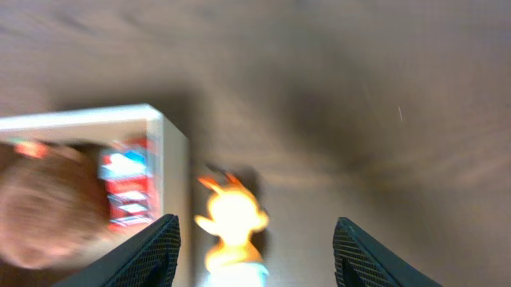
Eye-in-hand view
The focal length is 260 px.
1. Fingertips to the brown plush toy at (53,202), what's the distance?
21.5 cm
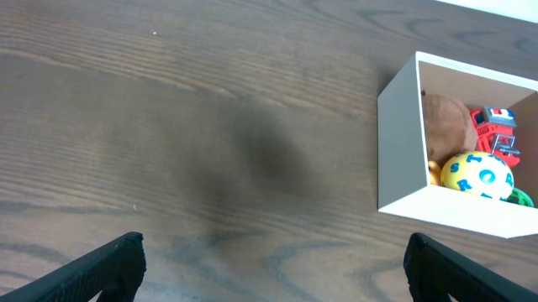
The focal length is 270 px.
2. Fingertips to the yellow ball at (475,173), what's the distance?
28.4 cm
